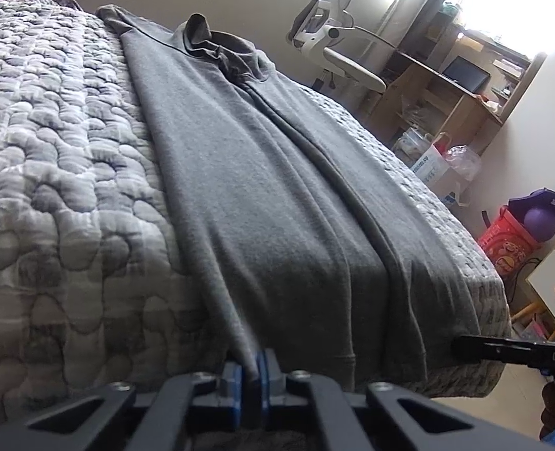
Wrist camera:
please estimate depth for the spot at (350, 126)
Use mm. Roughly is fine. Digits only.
544

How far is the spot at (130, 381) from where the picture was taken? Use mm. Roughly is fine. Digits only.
141

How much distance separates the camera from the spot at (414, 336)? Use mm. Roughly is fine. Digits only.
225

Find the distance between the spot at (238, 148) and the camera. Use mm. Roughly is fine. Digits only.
245

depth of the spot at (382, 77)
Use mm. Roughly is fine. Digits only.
2383

